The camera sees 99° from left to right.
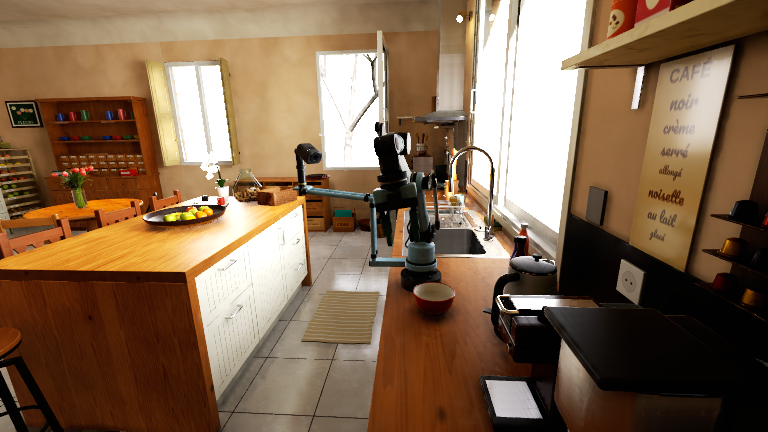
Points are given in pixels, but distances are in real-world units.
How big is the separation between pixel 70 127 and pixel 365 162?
12472 millimetres

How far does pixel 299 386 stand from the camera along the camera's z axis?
6.510 ft

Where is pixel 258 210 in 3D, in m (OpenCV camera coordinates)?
(-0.977, -0.043, 2.564)

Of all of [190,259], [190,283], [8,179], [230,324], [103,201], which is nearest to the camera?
[190,283]

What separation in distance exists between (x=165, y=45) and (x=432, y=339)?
5.971 metres

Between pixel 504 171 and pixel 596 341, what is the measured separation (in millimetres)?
1769

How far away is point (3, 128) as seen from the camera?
542.3 cm

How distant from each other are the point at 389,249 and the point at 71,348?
3106 mm

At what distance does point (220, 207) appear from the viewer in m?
2.458

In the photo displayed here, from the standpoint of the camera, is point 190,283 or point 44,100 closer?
point 190,283

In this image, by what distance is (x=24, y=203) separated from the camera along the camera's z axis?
5.395m

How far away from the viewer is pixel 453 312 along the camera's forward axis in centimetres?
107.9

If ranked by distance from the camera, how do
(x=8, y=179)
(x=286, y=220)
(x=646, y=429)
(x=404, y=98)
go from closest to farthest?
(x=646, y=429) < (x=286, y=220) < (x=404, y=98) < (x=8, y=179)

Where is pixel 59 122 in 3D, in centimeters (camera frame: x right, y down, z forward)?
(-501.1, -144.4, 508.7)

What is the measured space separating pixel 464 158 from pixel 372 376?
2.133m

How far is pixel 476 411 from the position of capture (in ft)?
2.292

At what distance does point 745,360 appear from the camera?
359mm

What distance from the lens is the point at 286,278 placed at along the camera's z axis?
8.790 feet

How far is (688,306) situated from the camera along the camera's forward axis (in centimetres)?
63.1

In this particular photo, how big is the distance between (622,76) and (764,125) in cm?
40.3

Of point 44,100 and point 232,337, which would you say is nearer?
point 232,337

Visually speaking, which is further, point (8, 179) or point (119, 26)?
point (8, 179)

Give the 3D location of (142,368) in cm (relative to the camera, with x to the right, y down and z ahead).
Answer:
(-116.5, 73.6, 158.9)
